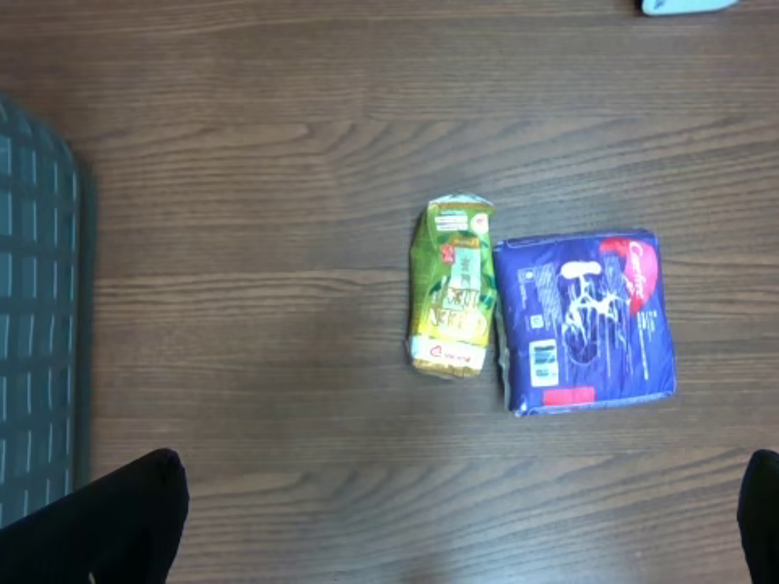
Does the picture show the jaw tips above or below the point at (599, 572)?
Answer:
above
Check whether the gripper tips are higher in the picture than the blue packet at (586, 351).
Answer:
no
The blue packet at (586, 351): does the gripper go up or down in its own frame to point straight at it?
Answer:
down
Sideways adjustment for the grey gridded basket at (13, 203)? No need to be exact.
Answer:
left by 28 cm
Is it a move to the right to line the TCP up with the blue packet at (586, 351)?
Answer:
yes
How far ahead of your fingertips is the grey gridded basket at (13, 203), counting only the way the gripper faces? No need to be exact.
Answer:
25 cm
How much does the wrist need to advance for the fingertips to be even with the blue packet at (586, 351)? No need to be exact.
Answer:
25 cm
